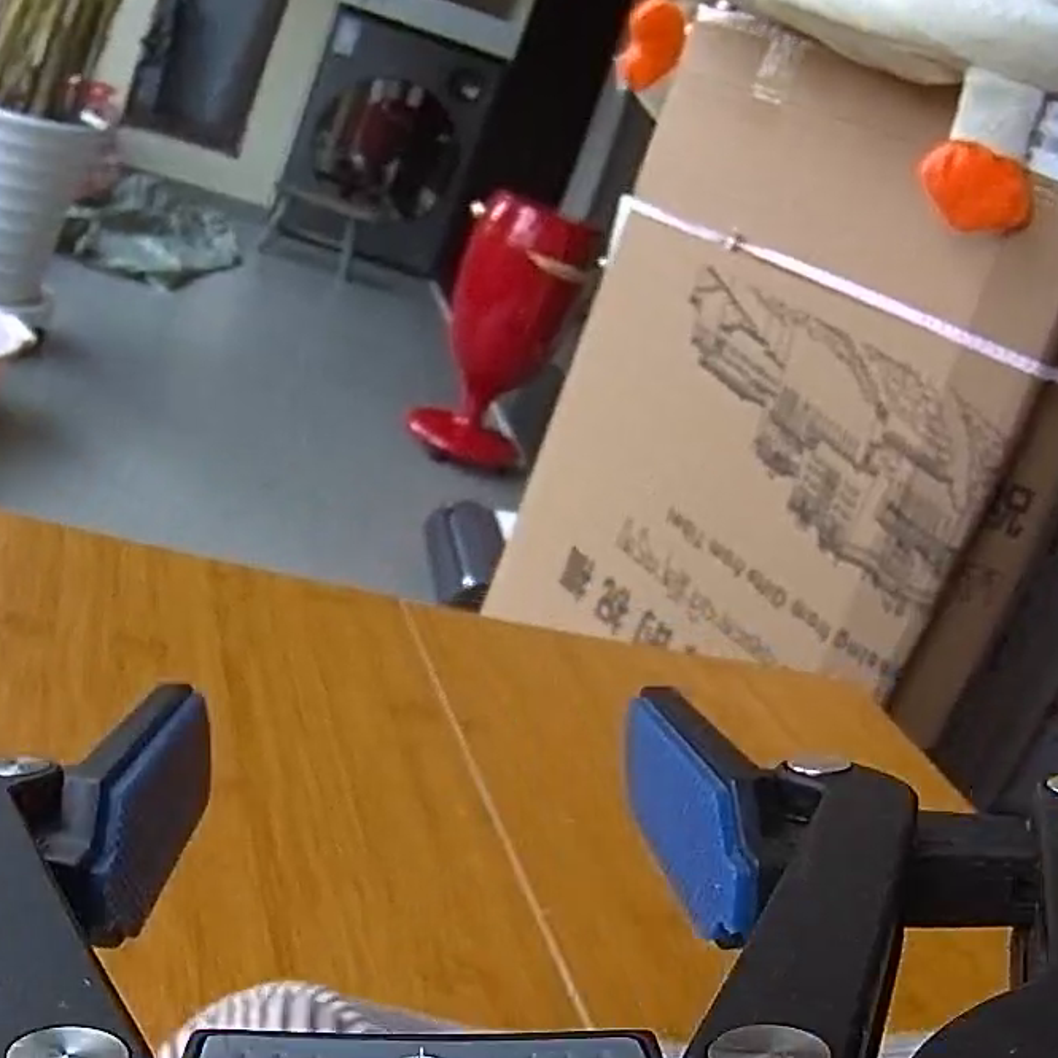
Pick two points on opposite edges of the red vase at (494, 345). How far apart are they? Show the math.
Physical size ~ 53.9 cm
Edges: (452, 460), (546, 207)
Apparent size = sqrt((546 - 452)**2 + (460 - 207)**2) = 270 px
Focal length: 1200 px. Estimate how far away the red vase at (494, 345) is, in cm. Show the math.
Distance from the camera = focal length * physical size / apparent size = 1200 * 53.9 / 270 = 239.6 cm
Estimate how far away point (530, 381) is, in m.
2.50
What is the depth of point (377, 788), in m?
0.39
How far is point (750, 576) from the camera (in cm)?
99.6
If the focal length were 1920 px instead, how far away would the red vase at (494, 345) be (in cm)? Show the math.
Distance from the camera = focal length * physical size / apparent size = 1920 * 53.9 / 270 = 383.3 cm
